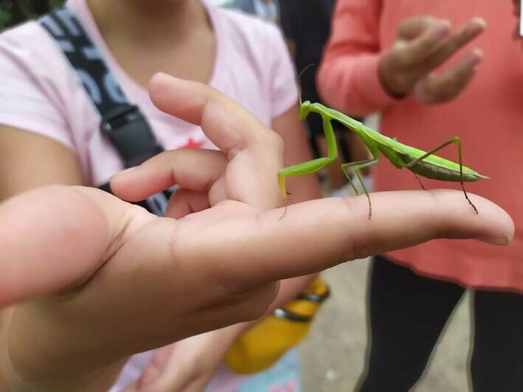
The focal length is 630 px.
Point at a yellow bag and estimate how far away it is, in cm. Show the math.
Pixel: (276, 331)
Opposite edges: (233, 370), (328, 287)
Span in the image = √((328 - 233)² + (370 - 287)²) = 126 px
Actual span ≈ 14.8 cm
Distance from the camera = focal length × actual span / span in the image = 630 × 14.8 / 126 = 74.0 cm
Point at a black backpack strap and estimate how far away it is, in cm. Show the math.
Pixel: (106, 98)
Opposite edges: (56, 8), (165, 207)
Span in the image = √((165 - 56)² + (207 - 8)²) = 227 px
Actual span ≈ 23.9 cm
Distance from the camera = focal length × actual span / span in the image = 630 × 23.9 / 227 = 66.3 cm
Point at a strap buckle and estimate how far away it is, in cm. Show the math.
Pixel: (130, 134)
Opposite edges: (112, 109), (147, 159)
Span in the image = √((147 - 112)² + (159 - 109)²) = 61 px
Actual span ≈ 6.3 cm
Distance from the camera = focal length × actual span / span in the image = 630 × 6.3 / 61 = 65.1 cm
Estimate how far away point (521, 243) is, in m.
0.682
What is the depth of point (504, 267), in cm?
70.0
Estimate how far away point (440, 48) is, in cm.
70.5
